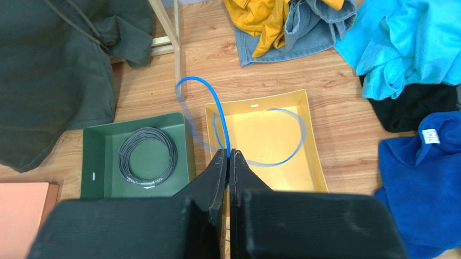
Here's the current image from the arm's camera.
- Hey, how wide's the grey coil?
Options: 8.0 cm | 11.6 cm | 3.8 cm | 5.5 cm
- 11.6 cm
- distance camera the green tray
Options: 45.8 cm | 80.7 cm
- 45.8 cm
